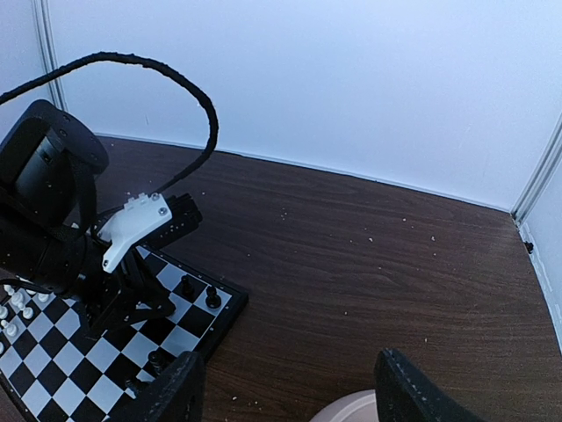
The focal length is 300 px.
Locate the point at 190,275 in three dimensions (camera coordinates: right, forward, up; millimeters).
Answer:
(-114, 344, -81)

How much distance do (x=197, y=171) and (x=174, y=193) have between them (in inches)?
2.88

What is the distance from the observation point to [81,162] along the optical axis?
14.6cm

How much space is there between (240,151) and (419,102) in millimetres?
376

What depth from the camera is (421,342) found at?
0.31m

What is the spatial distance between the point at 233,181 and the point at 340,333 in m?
0.32

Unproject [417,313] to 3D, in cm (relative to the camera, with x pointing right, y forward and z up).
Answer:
(16.8, 33.9, -13.3)

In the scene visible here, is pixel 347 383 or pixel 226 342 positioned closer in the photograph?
pixel 347 383

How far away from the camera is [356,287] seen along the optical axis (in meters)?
0.37

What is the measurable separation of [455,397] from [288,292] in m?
0.24

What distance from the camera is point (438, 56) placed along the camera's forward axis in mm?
414

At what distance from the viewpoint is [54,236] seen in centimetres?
16.9

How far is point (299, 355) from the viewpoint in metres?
0.29

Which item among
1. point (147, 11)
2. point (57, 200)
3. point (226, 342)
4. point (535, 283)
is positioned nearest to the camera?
point (57, 200)

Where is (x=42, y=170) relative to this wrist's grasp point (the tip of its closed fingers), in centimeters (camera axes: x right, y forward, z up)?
(-14.6, 4.3, 7.7)

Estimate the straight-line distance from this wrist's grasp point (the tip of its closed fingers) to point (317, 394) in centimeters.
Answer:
21.8

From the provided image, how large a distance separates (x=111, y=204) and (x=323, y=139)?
1.346 ft

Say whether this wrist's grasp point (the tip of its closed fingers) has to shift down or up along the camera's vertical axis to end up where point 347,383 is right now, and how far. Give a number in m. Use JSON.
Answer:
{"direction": "down", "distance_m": 0.128}

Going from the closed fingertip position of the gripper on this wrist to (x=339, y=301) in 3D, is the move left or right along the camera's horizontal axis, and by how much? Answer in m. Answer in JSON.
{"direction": "right", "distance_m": 0.065}

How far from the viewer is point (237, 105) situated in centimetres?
56.0

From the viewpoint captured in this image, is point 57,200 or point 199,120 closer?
point 57,200

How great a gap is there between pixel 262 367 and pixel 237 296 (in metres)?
0.09

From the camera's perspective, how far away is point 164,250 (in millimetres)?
391

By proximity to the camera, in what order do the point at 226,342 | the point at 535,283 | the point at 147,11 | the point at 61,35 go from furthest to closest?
the point at 61,35 > the point at 147,11 > the point at 535,283 > the point at 226,342

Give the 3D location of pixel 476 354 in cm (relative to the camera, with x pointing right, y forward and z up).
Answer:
(23.9, 28.9, -18.2)

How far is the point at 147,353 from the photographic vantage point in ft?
0.85

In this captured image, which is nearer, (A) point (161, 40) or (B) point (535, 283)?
(B) point (535, 283)
